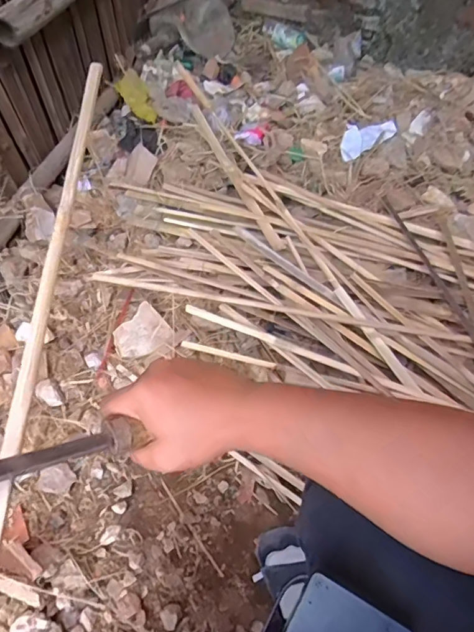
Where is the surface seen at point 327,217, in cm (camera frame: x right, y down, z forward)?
(20.4, -22.2, 101.8)

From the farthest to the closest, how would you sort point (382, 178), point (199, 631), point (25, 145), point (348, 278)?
1. point (382, 178)
2. point (25, 145)
3. point (348, 278)
4. point (199, 631)

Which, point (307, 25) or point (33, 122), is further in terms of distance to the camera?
point (307, 25)

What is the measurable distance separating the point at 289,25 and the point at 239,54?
7.69 inches

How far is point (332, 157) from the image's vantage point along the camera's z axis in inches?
45.87

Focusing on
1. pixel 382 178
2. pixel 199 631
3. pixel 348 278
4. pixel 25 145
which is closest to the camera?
pixel 199 631

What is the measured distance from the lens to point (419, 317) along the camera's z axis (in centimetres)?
88.2

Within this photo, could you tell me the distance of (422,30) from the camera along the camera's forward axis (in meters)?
1.365

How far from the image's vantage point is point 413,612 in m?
0.339

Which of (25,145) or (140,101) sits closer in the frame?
(25,145)

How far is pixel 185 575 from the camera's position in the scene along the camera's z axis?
2.281 ft

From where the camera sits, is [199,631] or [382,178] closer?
[199,631]

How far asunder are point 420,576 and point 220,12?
5.017 feet

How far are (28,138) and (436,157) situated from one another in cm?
100.3

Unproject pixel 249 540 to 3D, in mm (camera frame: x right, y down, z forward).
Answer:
(21, 362, 728)

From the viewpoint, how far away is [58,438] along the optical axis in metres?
0.784

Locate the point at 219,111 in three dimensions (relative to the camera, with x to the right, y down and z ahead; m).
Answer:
(-0.045, -0.533, 1.176)

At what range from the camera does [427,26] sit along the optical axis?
1.358m

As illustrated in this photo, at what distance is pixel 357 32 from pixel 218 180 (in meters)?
0.734

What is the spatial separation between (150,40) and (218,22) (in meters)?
0.212

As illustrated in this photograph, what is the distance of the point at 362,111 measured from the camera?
1.283m

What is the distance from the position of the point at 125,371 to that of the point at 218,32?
43.45 inches

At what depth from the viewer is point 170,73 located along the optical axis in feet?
4.311
